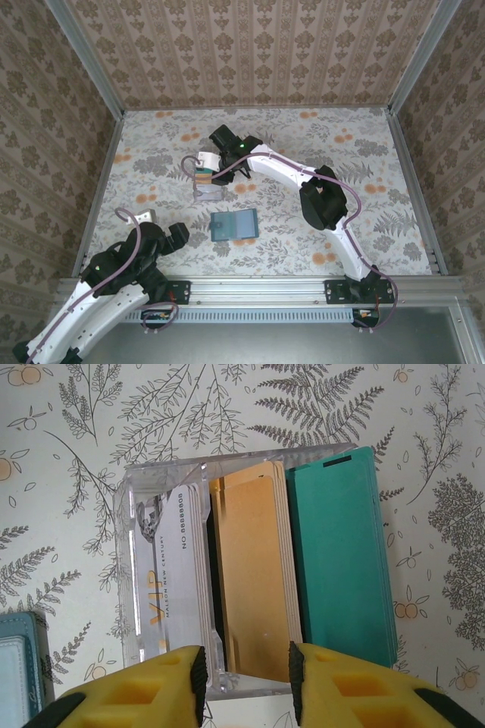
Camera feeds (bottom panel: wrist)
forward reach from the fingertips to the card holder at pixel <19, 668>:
3.9 centimeters
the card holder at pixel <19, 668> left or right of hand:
left
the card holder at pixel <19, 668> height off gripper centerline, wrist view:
down 4.7 centimeters
